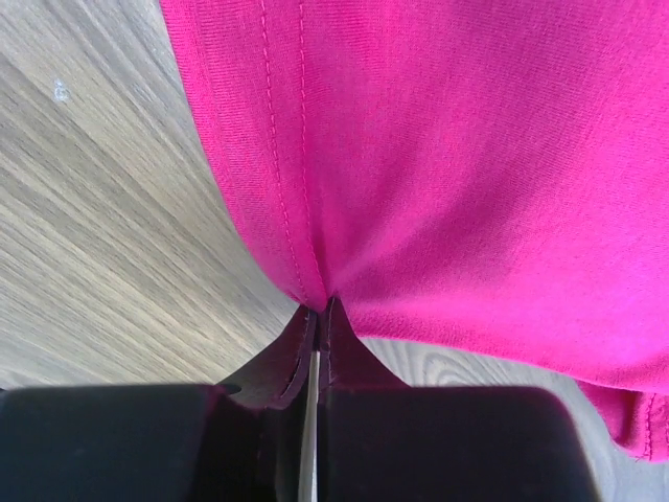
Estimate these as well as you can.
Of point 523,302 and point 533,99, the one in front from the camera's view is point 533,99.
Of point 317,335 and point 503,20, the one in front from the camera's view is point 503,20.
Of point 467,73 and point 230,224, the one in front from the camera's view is point 467,73.
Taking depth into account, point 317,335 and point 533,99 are 7.7 centimeters apart.
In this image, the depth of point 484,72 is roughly 9.2 centimeters.
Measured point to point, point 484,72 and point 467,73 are 0.4 centimeters apart.
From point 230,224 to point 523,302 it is 9.6 centimeters.
